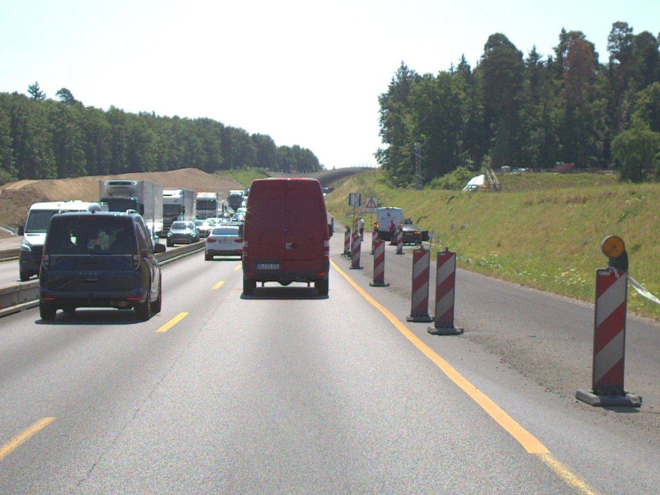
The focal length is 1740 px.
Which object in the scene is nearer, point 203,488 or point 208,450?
point 203,488

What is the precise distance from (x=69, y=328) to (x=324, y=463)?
1527cm

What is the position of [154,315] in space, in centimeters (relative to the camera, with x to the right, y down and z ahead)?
(-282, 109, 2783)

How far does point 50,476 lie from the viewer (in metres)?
10.9

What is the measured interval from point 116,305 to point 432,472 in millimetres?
17050

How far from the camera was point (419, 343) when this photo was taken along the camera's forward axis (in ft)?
76.8

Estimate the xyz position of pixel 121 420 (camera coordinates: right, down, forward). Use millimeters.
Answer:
(-1684, 1388, 13992)

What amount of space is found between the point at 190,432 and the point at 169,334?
39.4 feet

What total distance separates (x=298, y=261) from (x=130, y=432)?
80.4 ft

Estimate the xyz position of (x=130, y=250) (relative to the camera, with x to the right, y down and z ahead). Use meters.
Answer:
(-3.19, 0.04, 27.62)

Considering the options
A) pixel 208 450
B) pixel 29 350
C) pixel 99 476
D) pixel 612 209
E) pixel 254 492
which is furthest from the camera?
pixel 612 209

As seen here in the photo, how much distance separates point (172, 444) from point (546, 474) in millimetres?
2861

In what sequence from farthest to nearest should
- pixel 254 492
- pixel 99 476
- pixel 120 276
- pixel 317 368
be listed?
pixel 120 276 > pixel 317 368 > pixel 99 476 > pixel 254 492

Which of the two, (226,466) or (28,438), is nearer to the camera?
(226,466)

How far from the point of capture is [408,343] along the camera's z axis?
23.5 meters

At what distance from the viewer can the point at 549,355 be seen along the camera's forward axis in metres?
21.6

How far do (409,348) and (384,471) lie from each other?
11233 mm

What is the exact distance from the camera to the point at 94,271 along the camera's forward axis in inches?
1076

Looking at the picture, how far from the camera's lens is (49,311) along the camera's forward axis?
91.3 feet

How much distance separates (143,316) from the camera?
2966cm

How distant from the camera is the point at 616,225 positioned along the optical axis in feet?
212

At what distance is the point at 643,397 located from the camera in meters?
15.5

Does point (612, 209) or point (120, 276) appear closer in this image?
point (120, 276)
